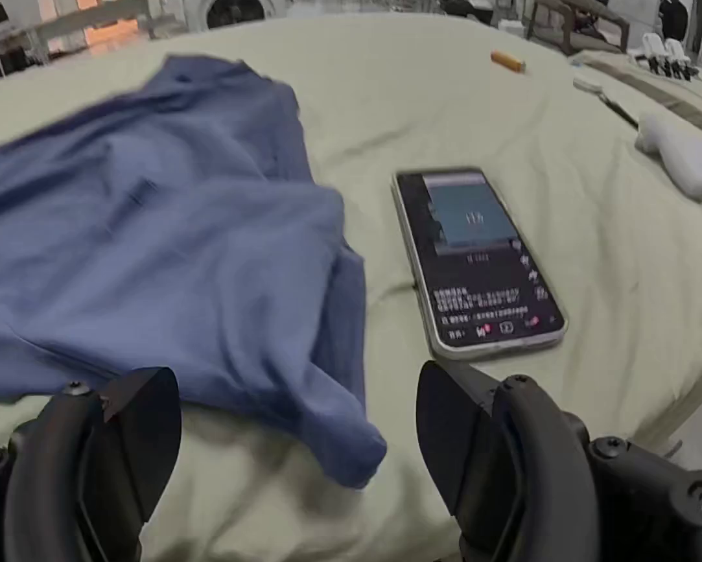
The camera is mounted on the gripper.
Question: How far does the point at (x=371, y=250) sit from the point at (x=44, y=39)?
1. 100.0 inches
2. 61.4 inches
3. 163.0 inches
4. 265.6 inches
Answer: 1

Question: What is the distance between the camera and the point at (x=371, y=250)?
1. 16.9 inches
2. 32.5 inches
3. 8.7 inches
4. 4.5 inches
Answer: 3

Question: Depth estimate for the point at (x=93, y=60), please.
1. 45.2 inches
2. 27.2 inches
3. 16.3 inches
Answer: 2

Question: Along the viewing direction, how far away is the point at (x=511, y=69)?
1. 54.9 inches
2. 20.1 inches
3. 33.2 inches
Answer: 2

